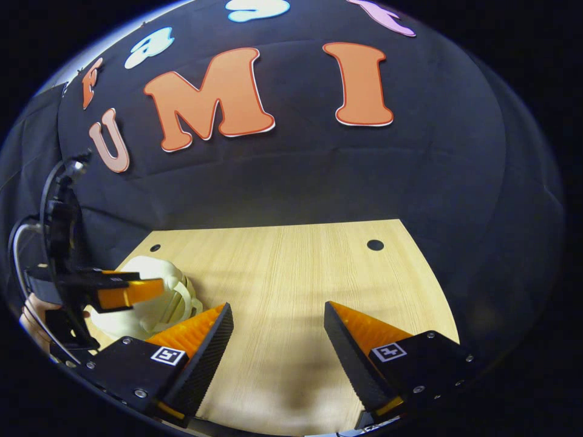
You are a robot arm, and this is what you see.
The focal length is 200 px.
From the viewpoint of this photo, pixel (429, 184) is 513 mm away.
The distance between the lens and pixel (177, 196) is 620 mm.
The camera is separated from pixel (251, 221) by 688 mm.
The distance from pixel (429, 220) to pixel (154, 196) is 1047 mm.
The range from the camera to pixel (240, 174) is 553 mm.
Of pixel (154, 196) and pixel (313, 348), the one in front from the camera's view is pixel (313, 348).
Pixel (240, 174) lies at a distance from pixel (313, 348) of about 540 mm.
